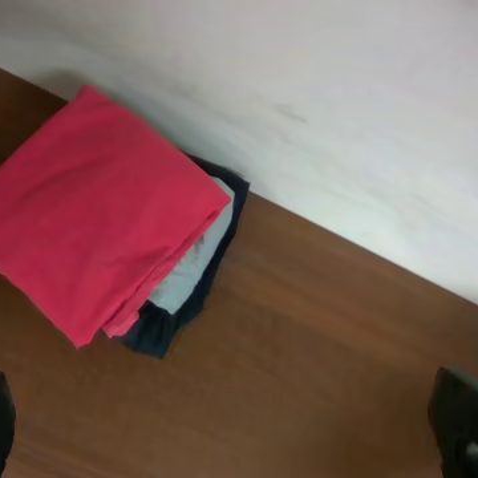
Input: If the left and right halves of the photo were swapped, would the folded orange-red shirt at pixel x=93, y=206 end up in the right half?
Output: Yes
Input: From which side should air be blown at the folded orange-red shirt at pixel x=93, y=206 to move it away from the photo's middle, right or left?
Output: Right
